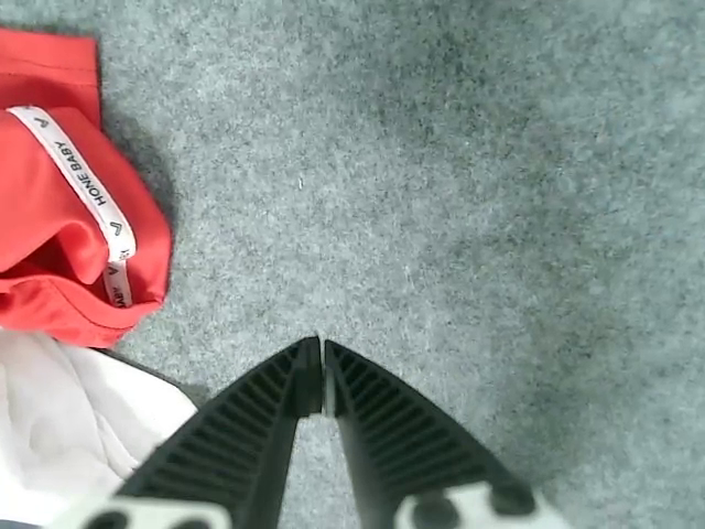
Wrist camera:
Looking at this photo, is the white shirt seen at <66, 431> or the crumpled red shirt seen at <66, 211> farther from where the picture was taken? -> The white shirt
